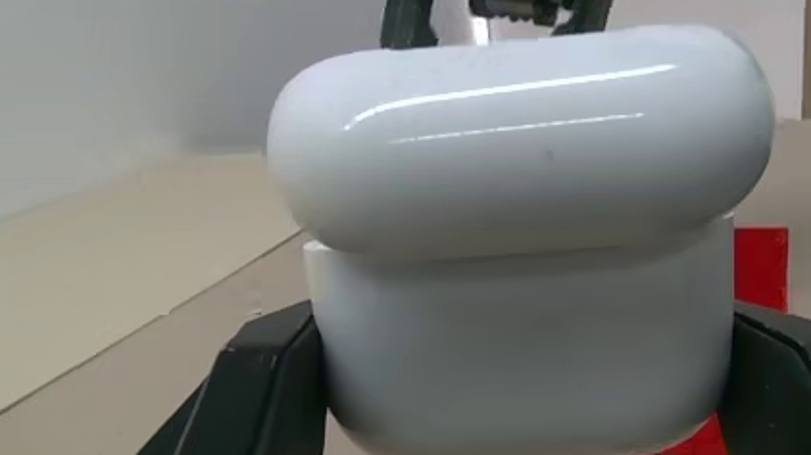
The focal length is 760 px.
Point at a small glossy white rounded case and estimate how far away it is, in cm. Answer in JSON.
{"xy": [516, 206], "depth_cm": 7.3}
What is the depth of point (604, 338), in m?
0.084
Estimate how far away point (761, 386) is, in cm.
8.3
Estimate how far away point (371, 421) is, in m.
0.088
